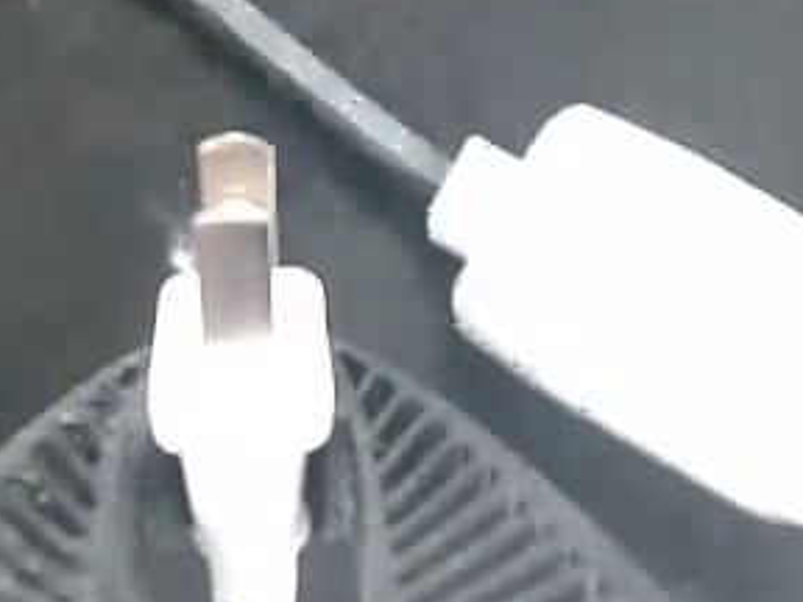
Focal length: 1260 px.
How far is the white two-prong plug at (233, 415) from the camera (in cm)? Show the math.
Real size ≈ 1.7 cm
Edge pixels: (149, 415), (333, 415)
Size in the image = 333 − 149 = 184 px
Depth = focal length × real size / size in the image = 1260 × 1.7 / 184 = 11.6 cm
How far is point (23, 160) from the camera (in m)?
0.161
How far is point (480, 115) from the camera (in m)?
0.166
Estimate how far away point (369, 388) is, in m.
0.121
